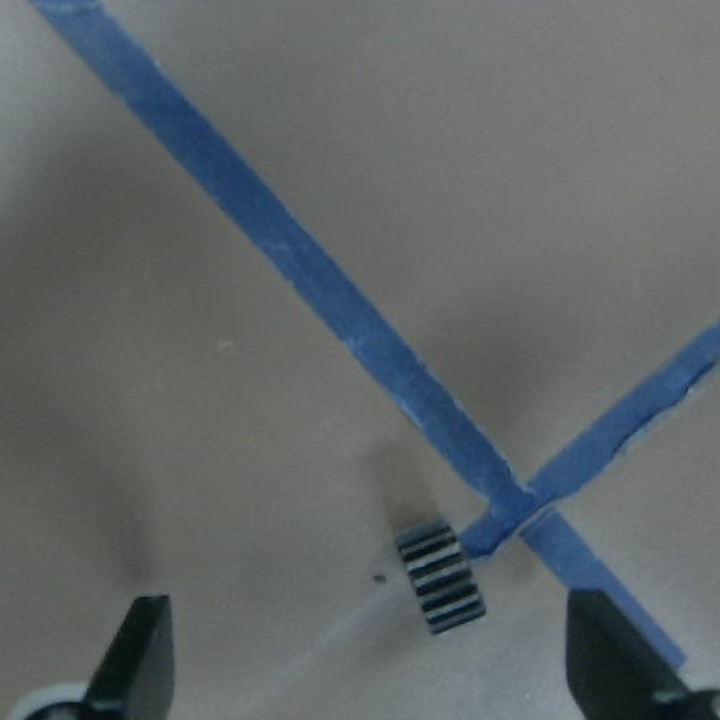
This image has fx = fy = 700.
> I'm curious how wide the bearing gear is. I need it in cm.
1.3
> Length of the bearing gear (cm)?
2.3
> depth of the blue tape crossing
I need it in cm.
15.5
